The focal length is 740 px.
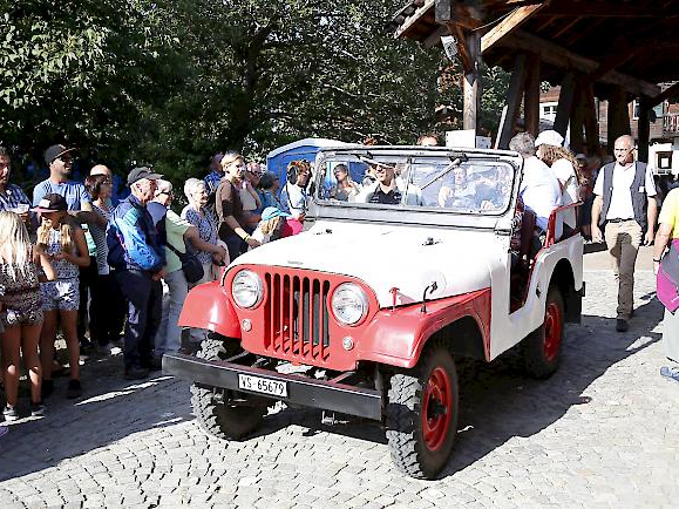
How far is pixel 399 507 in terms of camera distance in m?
3.89

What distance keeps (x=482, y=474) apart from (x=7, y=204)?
13.6 ft

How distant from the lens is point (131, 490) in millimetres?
4104

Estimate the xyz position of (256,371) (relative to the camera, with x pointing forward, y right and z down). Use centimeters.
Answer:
(417, -47, 66)

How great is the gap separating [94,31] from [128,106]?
54.1 inches

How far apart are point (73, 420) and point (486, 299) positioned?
302cm

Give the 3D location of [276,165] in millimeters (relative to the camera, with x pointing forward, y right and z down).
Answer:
(14829, -1270, -1777)

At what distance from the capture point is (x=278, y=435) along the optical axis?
493 cm

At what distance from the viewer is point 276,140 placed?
61.5 ft

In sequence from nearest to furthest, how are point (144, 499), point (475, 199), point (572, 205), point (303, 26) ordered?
point (144, 499)
point (475, 199)
point (572, 205)
point (303, 26)

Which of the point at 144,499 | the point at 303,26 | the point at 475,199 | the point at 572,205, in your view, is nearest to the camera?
the point at 144,499

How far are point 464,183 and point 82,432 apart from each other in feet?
10.3

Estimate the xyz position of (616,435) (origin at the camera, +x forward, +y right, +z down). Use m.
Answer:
(4.91, 1.85, 1.21)

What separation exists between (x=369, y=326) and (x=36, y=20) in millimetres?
6276

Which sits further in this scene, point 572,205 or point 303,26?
point 303,26

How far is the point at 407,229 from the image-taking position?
5202 mm

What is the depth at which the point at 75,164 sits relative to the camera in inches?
355

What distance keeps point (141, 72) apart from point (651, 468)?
25.1 ft

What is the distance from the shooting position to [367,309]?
4077 mm

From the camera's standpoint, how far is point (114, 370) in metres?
6.56

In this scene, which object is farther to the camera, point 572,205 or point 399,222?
point 572,205

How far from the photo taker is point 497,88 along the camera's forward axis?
2190 cm

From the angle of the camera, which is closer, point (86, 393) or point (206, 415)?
point (206, 415)
